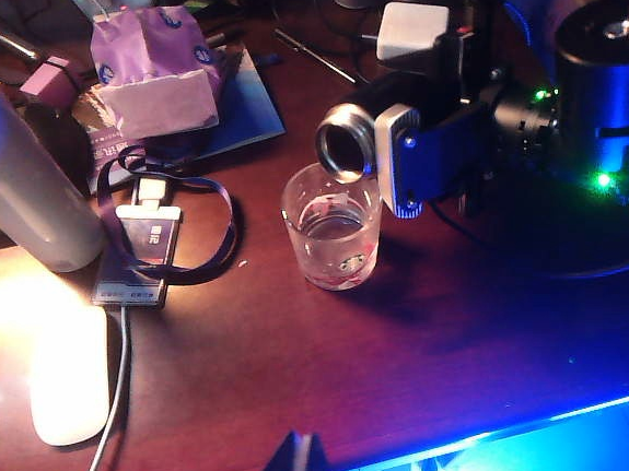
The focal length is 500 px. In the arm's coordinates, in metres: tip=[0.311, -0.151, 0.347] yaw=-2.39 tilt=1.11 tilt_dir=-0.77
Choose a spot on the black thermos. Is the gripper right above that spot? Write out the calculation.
Black thermos: at (349, 143)
Spot straight below the gripper: below the image
Offset right in the image ≈ -0.006 m
Offset up in the image ≈ 0.219 m
Image right, in the arm's axes = (cos(yaw), sin(yaw)) = (cos(-2.39), sin(-2.39)) = (-0.731, -0.683)
Image up, in the arm's axes = (-sin(yaw), cos(yaw)) = (0.683, -0.731)
Move = offset right × image right + offset up × image up = -0.006 × (-0.731, -0.683) + 0.219 × (0.683, -0.731) = (0.154, -0.156) m
Target = tip + move = (0.311, -0.151) + (0.154, -0.156) = (0.465, -0.307) m
Length of the move = √(0.154² + (-0.156)²) = 0.219 m
Lined up (within 0.02 m)? 0.219 ≥ 0.02, so no
